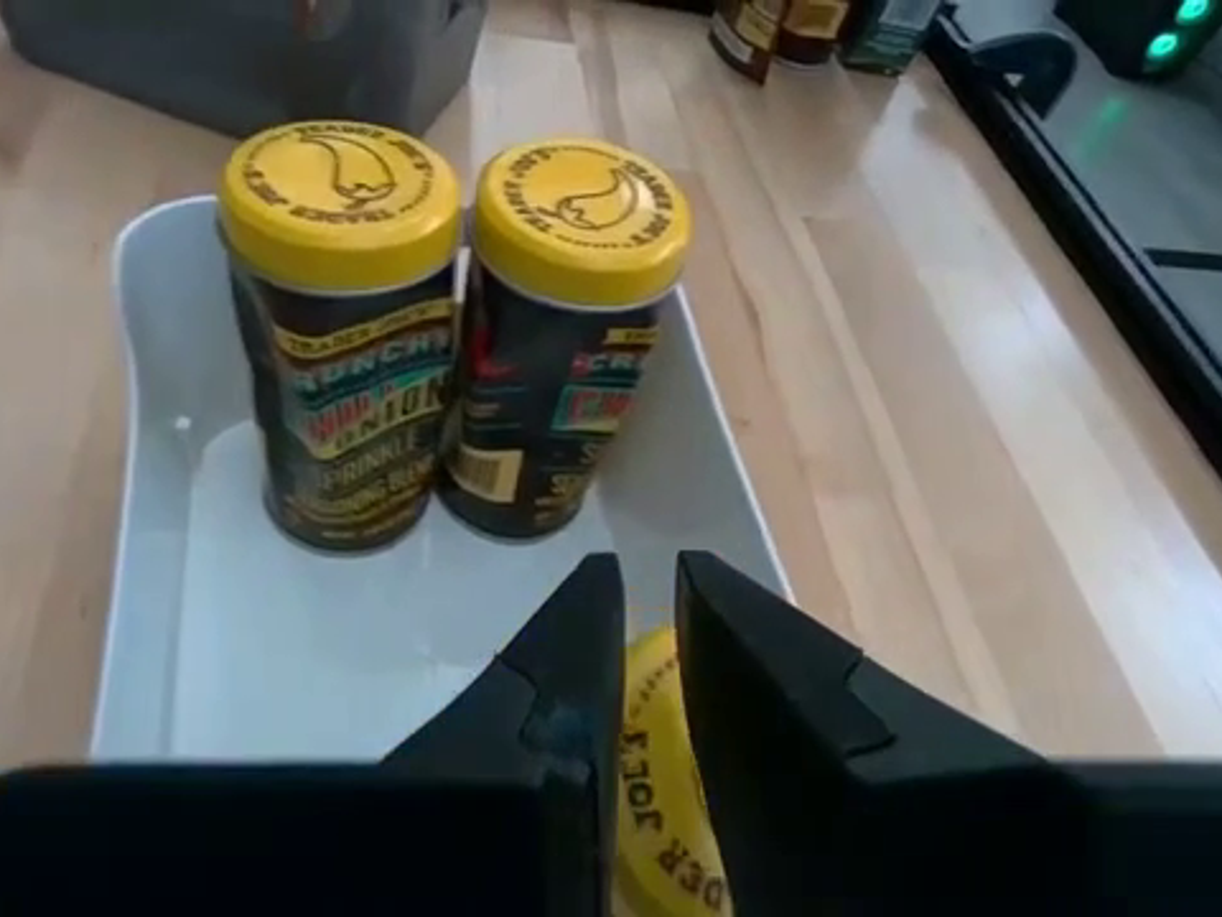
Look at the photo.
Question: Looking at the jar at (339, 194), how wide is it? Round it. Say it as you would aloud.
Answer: five centimetres

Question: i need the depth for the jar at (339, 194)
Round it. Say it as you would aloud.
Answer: seventeen centimetres

